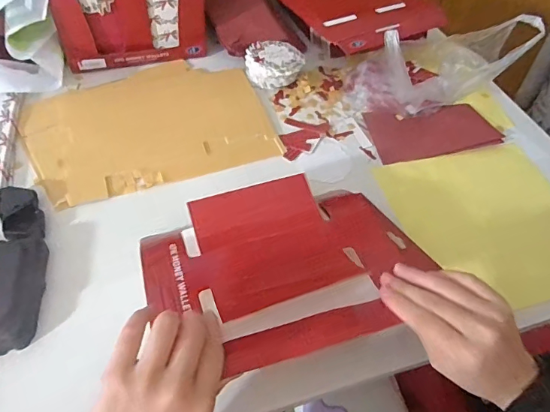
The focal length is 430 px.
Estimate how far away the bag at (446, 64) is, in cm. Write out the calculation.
Endpoints: (353, 68), (537, 43)
Actual span ≈ 26.6 cm
Span in pixels = sqrt((537 - 353)^2 + (68 - 43)^2) = 186 px
Distance = focal length * actual span / span in pixels = 430 * 26.6 / 186 = 61.5 cm
